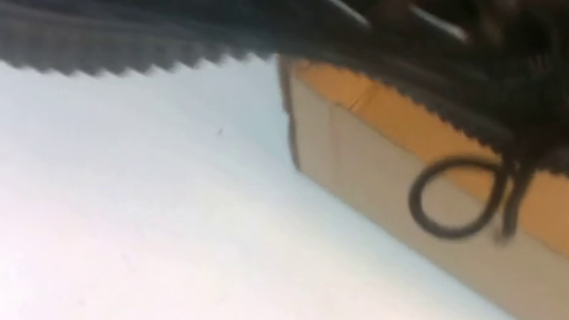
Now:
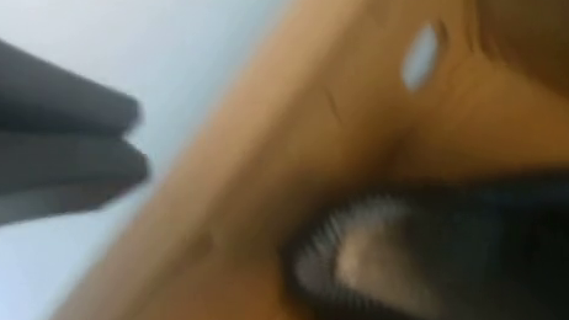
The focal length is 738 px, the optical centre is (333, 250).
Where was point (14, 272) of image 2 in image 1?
[167, 111]
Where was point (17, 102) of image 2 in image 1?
out of view
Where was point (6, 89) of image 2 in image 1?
out of view
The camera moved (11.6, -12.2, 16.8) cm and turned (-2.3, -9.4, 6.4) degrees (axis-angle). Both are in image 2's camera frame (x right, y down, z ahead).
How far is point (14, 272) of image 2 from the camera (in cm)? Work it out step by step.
Same point in image 1: (167, 111)
Lens distortion: small
With the camera's turn undone = (167, 111) rotated by (2.3, 9.4, -6.4) degrees = (274, 96)
Shift in x = 274 - 14 = 260 px
Pixels from centre = 274 - 333 = -59 px
Depth = (focal length * move right - pixels from centre * move ahead) / shift = (738 * 11.6 - (-59) * 16.8) / 260 = (8560.8 - (-991.2)) / 260 = 9552 / 260 = 36.7 cm
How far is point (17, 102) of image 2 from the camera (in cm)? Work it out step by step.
Same point in image 1: out of view, so can't triangulate
Estimated depth: about 10.6 cm
